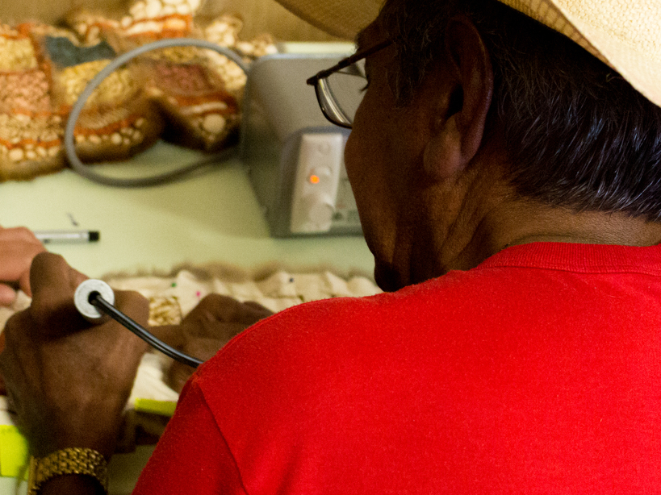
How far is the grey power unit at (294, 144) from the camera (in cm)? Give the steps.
Opposite edges: (287, 53), (305, 235)
True size ≈ 24.9 cm
Size in pixels = √((305 - 287)² + (235 - 53)²) = 183 px
Focal length ≈ 960 px
Distance = focal length · true size / size in pixels = 960 · 24.9 / 183 = 130.6 cm
